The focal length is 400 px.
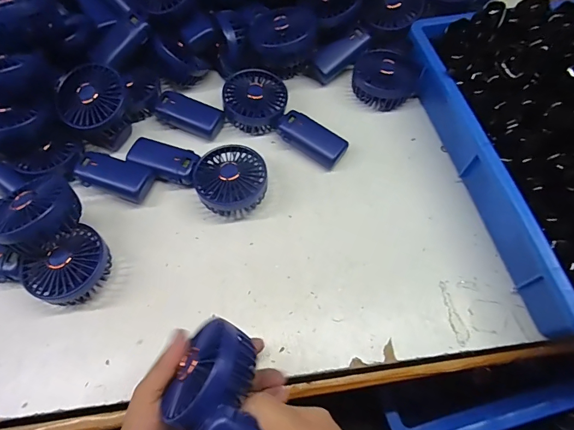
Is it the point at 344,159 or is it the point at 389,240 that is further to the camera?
the point at 344,159

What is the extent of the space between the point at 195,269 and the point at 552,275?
0.361 m

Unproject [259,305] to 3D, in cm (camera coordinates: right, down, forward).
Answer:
(-3.1, 10.0, 43.7)

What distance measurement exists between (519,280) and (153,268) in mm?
403

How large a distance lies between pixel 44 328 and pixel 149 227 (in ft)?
0.509

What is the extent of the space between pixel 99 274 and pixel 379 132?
404 mm

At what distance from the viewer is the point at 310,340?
1.386 feet

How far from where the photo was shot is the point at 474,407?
1.937 feet

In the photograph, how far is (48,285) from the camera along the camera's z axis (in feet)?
1.299

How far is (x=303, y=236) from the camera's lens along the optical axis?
47.7 cm

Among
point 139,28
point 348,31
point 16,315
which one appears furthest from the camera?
point 348,31

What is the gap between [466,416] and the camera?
58.0 centimetres

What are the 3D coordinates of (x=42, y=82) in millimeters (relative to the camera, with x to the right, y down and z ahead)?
(-293, -159, 455)

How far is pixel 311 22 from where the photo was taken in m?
0.515

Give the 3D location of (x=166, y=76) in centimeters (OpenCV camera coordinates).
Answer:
(-17.3, -20.0, 55.9)

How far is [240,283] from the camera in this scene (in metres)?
0.447

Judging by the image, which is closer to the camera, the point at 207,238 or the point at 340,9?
the point at 207,238

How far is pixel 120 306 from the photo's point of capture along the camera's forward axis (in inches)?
16.74

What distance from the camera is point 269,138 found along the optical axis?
0.549 metres

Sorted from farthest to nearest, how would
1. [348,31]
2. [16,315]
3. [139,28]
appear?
[348,31]
[139,28]
[16,315]

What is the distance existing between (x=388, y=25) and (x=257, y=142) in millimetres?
259

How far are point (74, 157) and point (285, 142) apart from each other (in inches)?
10.55

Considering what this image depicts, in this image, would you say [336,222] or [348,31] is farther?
[348,31]
